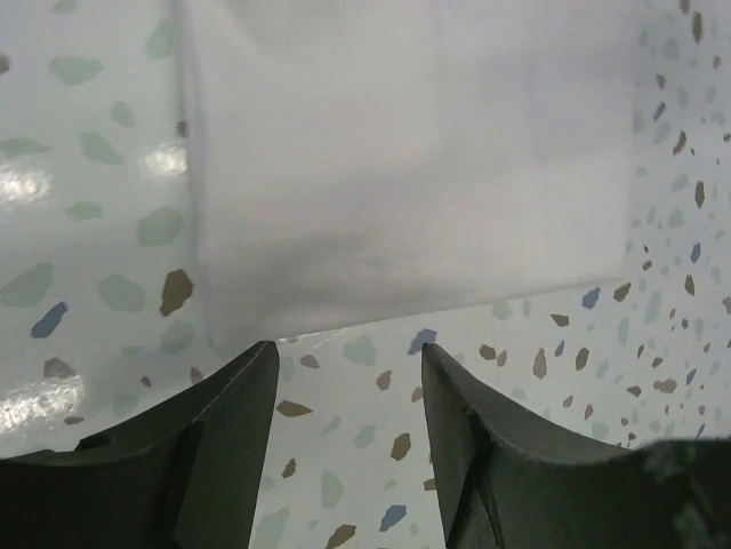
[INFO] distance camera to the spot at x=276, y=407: 21.4 centimetres
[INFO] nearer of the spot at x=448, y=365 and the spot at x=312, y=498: the spot at x=448, y=365
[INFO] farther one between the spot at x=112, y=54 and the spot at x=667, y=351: the spot at x=667, y=351
